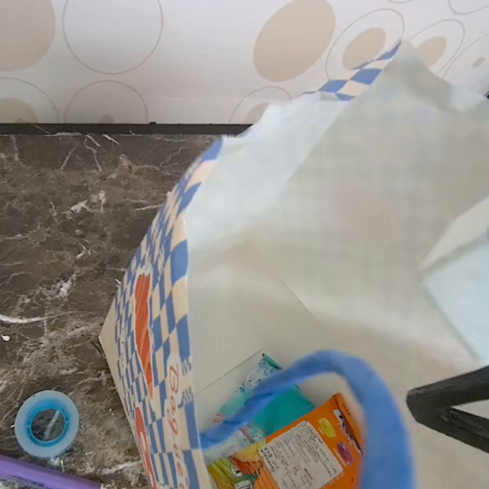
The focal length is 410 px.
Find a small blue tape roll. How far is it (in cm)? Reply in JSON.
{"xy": [43, 402], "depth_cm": 33.7}
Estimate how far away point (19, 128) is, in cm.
46.6
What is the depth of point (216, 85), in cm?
52.7
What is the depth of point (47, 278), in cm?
39.7
